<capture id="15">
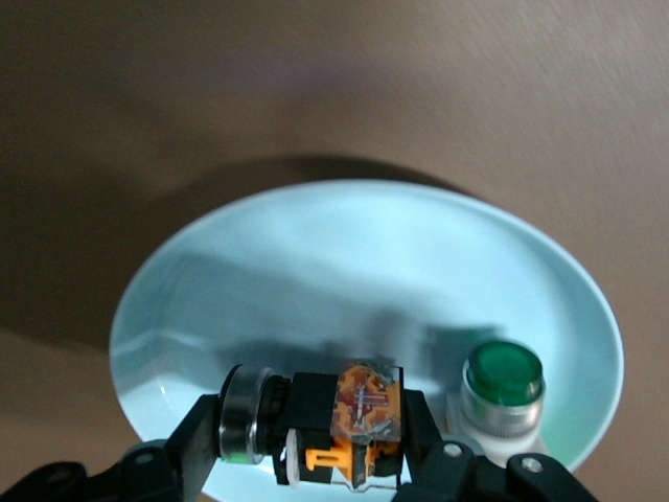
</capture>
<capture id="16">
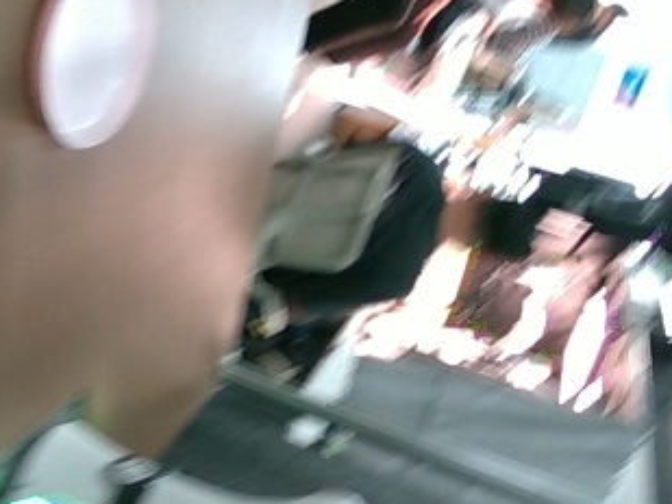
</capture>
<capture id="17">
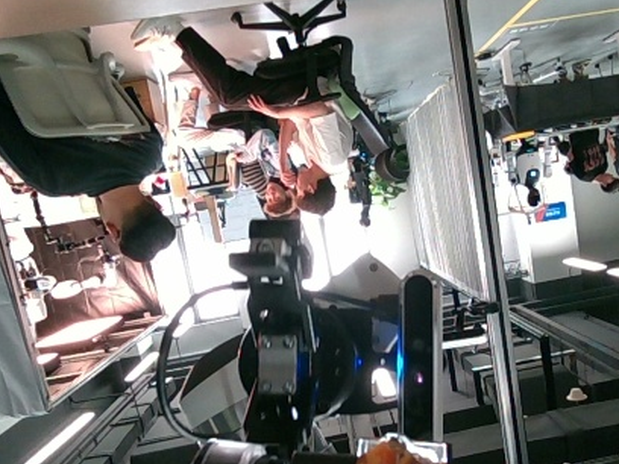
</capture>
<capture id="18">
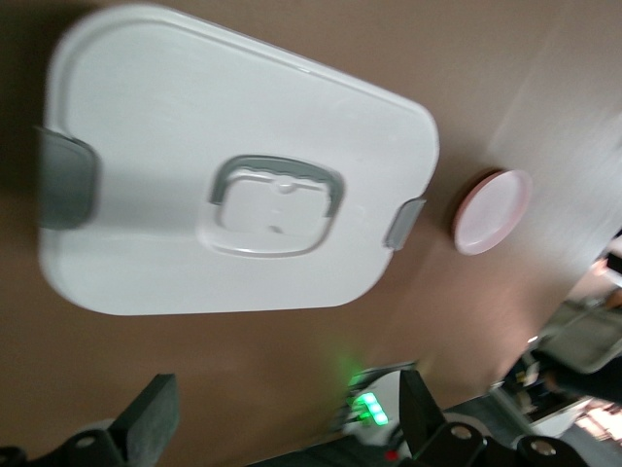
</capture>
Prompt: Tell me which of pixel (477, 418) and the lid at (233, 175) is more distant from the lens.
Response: pixel (477, 418)

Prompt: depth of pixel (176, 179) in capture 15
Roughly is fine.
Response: roughly 125 mm

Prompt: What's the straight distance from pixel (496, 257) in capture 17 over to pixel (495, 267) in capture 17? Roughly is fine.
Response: roughly 22 mm

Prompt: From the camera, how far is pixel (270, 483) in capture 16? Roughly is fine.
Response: roughly 1424 mm

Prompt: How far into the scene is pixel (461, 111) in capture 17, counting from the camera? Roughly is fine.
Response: roughly 1182 mm

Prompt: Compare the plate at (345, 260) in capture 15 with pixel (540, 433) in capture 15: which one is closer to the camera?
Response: the plate at (345, 260) in capture 15

